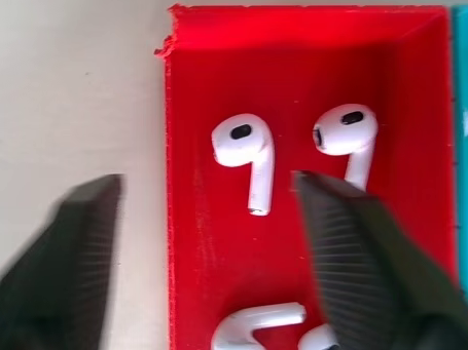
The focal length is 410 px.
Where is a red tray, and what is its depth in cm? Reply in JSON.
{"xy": [283, 65], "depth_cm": 14.6}
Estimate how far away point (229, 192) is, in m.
0.147
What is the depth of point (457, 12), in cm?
12.5
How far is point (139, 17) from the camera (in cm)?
15.2
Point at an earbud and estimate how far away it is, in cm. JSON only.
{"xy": [242, 140], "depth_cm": 13.4}
